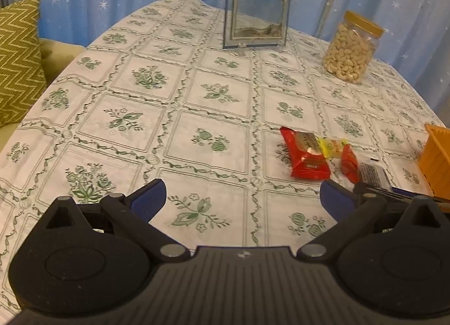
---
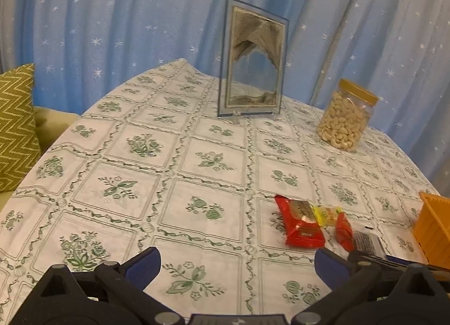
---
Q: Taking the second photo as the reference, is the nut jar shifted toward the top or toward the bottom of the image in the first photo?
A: Toward the top
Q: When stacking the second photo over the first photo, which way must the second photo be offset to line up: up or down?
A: Up
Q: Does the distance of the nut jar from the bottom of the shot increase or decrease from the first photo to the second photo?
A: Decrease
